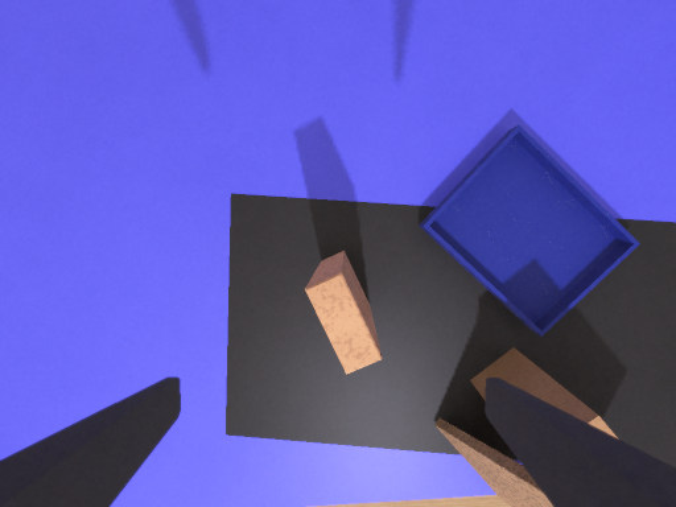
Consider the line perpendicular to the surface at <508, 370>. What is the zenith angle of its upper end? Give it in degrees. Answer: 90
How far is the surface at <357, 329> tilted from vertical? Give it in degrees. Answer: 89
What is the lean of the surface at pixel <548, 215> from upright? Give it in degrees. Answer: 90
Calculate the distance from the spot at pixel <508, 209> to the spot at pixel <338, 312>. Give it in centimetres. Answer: 16
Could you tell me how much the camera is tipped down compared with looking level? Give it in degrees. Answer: 83
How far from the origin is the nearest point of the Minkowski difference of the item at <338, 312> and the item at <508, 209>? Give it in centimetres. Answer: 6
